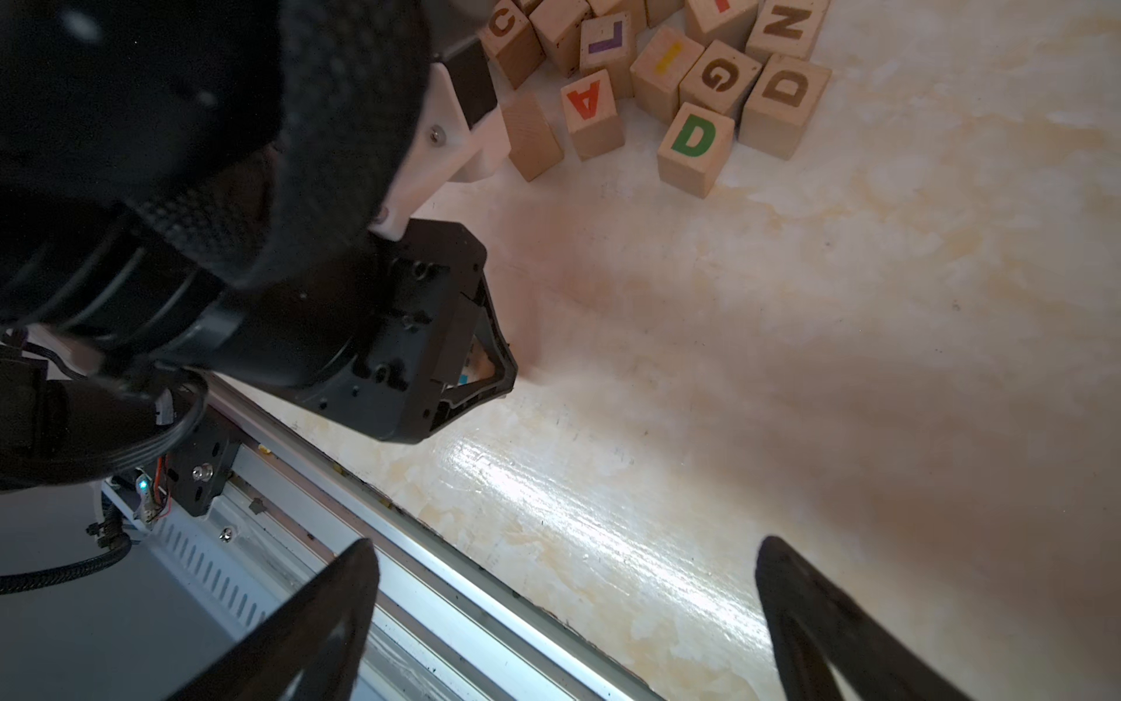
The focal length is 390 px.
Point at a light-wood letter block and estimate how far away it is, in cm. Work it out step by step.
Pixel: (780, 106)
Endpoints: (753, 90), (810, 118)
Apparent size = √((810 - 753)² + (118 - 90)²) = 64 px
Real size ≈ 3.0 cm
Distance = focal length · real size / apparent size = 390 · 3.0 / 64 = 18.3 cm
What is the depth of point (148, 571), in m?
0.325
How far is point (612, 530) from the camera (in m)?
0.220
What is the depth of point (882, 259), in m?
0.198
